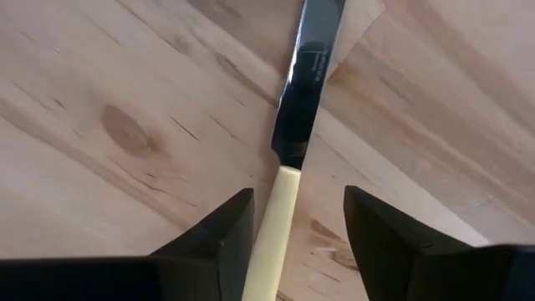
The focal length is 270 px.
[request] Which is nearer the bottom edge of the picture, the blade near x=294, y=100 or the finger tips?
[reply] the finger tips
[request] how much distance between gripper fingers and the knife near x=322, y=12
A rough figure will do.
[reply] 3 in
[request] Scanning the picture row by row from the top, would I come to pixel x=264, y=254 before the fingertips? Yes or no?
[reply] no
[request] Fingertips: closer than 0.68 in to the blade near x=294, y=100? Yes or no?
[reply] no
